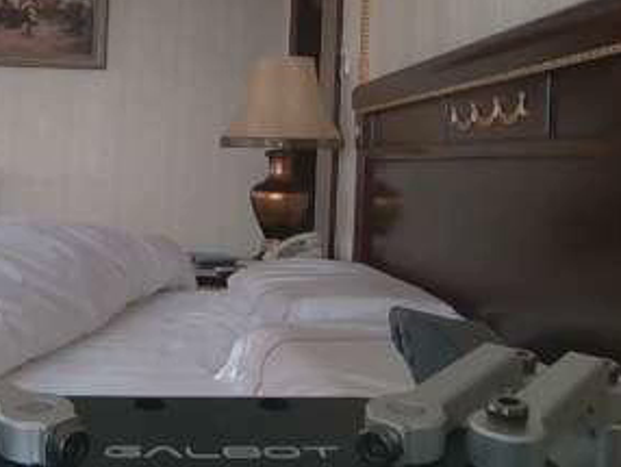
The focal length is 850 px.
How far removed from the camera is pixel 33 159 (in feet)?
13.508

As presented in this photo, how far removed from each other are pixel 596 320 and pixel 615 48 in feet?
1.245

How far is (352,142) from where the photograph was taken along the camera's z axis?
2.962 m

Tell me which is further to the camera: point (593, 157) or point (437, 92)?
point (437, 92)

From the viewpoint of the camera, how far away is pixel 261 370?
130.6cm

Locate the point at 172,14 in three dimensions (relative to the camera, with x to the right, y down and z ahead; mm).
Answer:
(-688, -1110, 4188)

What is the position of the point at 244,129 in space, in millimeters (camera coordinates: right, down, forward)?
(-230, -363, 2957)

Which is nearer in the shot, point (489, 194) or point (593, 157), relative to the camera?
point (593, 157)

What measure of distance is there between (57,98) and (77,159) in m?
0.324

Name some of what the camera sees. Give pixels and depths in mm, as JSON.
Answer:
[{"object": "pillows", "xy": [324, 294], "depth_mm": 1796}]

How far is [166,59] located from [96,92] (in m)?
0.389

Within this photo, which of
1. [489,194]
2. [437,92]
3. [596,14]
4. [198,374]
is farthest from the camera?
[437,92]

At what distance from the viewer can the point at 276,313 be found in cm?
173.7

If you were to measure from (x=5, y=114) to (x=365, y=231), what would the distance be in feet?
7.619

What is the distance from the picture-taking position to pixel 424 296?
1.837 m

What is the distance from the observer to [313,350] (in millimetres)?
1243

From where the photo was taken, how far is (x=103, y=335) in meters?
1.733

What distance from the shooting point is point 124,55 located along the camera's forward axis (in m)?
4.160
